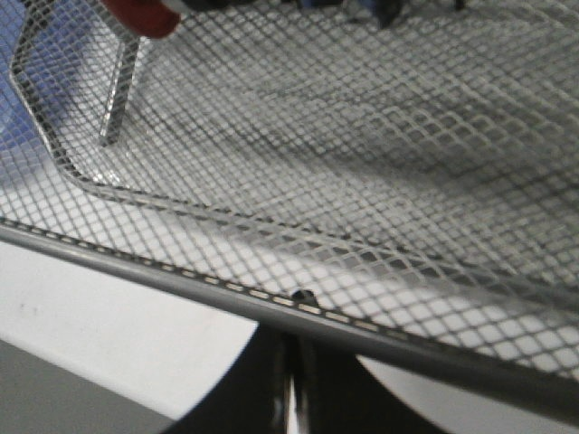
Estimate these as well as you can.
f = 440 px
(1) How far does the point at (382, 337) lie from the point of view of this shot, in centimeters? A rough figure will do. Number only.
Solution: 8
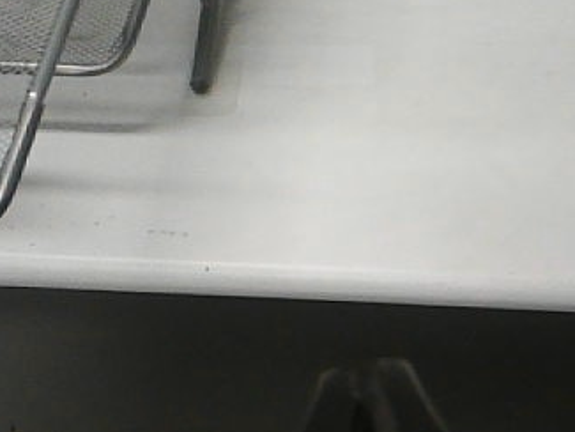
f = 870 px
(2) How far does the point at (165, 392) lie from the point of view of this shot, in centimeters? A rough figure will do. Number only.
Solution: 120
